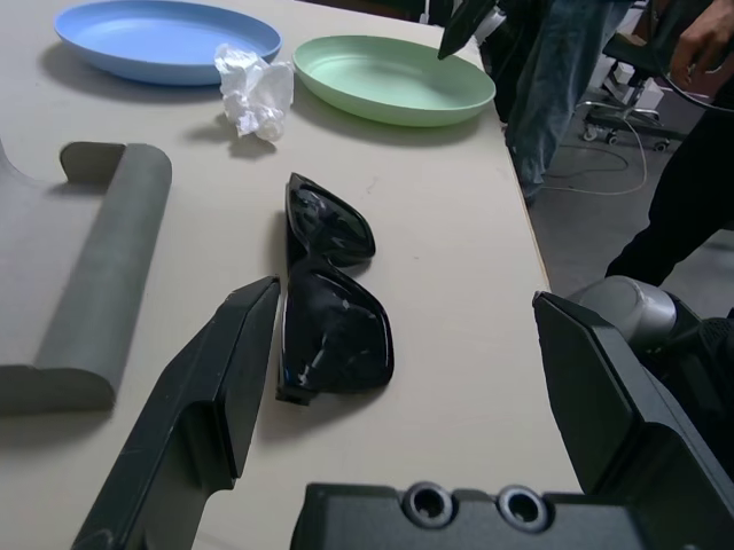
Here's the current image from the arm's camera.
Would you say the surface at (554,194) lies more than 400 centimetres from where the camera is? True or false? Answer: False.
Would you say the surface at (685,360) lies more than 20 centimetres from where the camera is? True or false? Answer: True.
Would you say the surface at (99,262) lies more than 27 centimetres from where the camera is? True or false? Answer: False.
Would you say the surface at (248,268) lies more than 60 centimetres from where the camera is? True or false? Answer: False.
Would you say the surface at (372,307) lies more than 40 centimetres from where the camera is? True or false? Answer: False.
